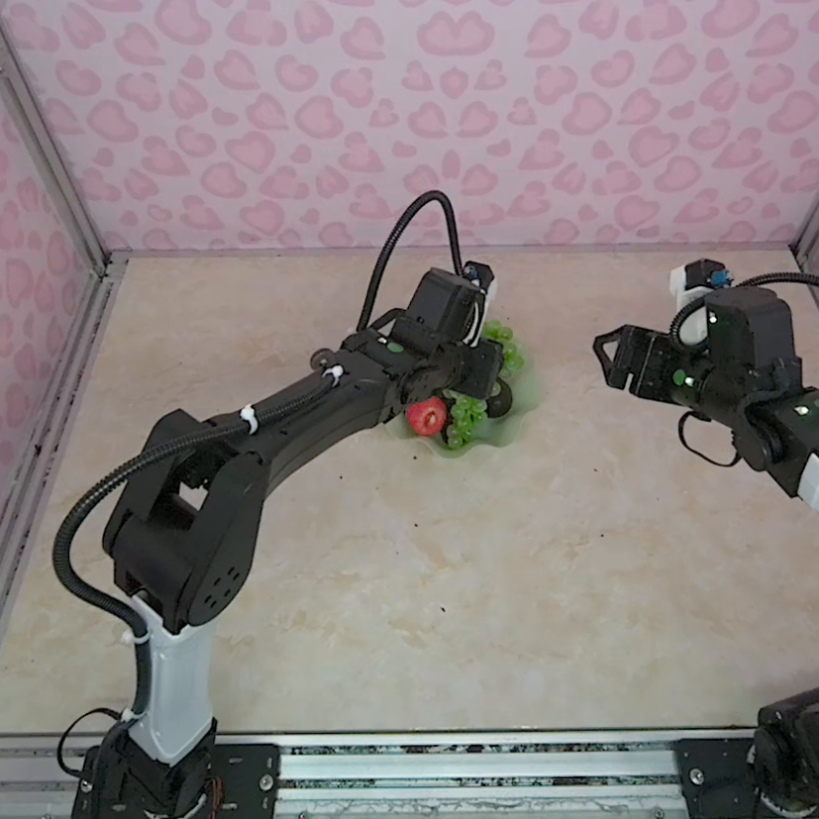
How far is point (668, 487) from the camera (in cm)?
96.7
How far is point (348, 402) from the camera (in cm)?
61.7
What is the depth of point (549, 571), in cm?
89.4
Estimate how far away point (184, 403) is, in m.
1.05
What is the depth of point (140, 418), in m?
1.04
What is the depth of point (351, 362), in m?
0.66
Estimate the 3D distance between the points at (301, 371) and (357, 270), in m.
0.21
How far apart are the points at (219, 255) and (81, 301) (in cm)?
24.1
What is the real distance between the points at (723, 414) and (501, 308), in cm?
52.7
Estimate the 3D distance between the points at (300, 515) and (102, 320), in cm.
48.0
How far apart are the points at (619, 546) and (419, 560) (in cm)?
24.8
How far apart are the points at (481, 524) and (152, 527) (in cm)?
50.5
